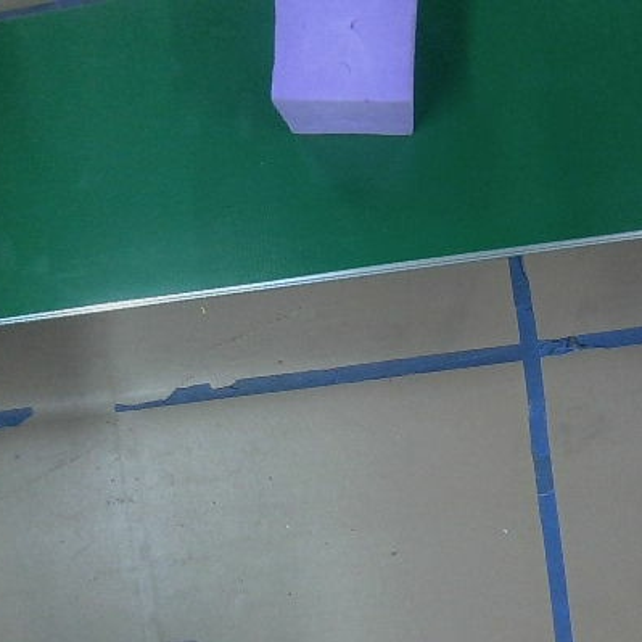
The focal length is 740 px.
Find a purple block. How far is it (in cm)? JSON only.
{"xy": [343, 52], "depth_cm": 31.1}
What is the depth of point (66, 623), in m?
0.459
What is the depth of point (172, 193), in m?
0.372
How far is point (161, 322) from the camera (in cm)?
45.0
